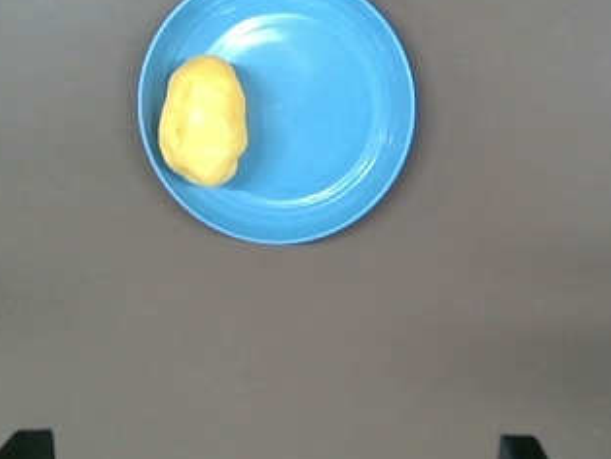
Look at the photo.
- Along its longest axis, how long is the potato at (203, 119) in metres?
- 0.089 meters
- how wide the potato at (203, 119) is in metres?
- 0.061 meters
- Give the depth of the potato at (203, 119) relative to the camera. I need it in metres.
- 0.508 meters
